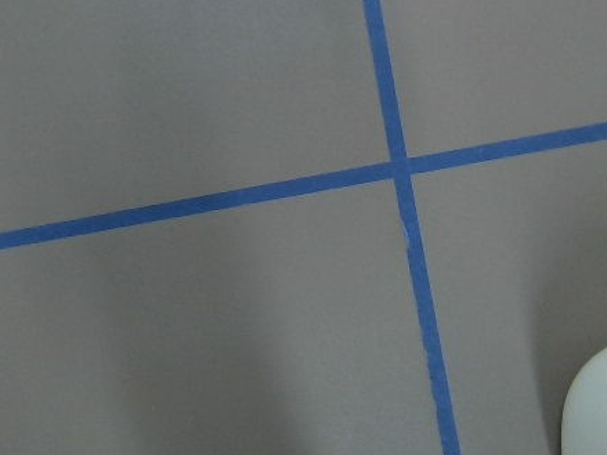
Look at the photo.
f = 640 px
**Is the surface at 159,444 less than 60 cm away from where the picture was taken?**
Yes

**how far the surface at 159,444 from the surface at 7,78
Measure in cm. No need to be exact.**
24 cm

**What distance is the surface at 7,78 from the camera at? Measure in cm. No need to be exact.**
38 cm

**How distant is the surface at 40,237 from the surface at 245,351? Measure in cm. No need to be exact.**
14 cm

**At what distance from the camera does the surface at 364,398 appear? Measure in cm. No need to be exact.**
38 cm

